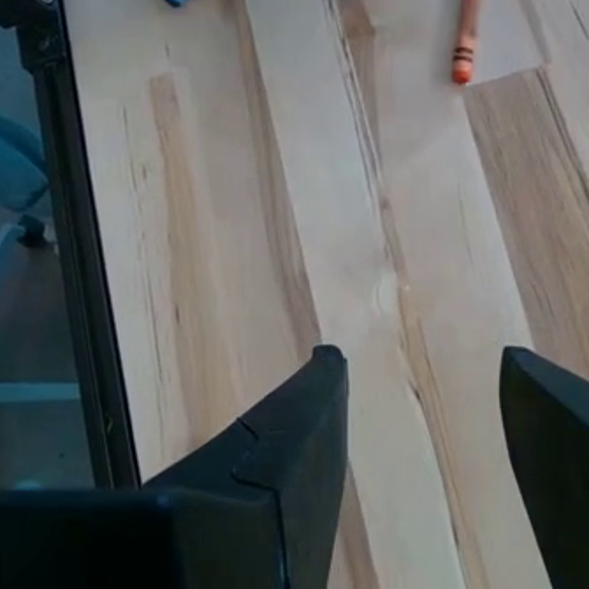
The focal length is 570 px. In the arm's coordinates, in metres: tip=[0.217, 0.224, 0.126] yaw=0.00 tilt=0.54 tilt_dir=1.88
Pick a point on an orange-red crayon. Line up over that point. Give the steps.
Orange-red crayon: at (463, 71)
Spot straight below the gripper: (460, 363)
Gap right in the picture ≈ 0.003 m
Gap up in the picture ≈ 0.133 m
Picture right, in the arm's axes = (cos(yaw), sin(yaw)) = (cos(0.00), sin(0.00)) = (1.000, 0.000)
Picture up, in the arm's axes = (-sin(yaw), cos(yaw)) = (0.000, 1.000)
Move = gap right * picture right + gap up * picture up = 0.003 * (1.000, 0.000) + 0.133 * (0.000, 1.000) = (0.003, 0.133) m
Target = tip + move = (0.217, 0.224) + (0.003, 0.133) = (0.220, 0.357) m
Length of the move = sqrt(0.003^2 + 0.133^2) = 0.133 m
Lined up before moving (within 0.02 m)? 0.133 >= 0.02, so no
